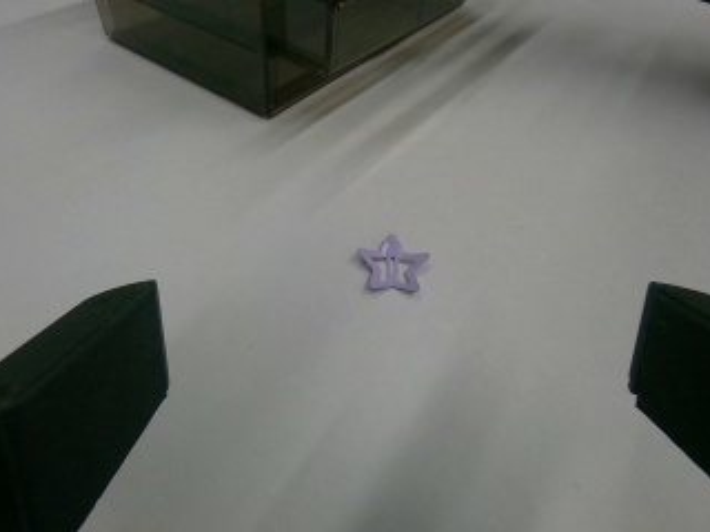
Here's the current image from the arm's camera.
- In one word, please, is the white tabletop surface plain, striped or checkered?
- Plain
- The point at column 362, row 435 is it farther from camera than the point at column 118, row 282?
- no
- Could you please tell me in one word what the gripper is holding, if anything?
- Nothing
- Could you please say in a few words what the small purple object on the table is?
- A star-shaped hair clip
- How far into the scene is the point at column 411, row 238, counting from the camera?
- 21cm, roughly.
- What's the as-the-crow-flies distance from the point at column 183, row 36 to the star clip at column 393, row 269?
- It comes to 17cm.
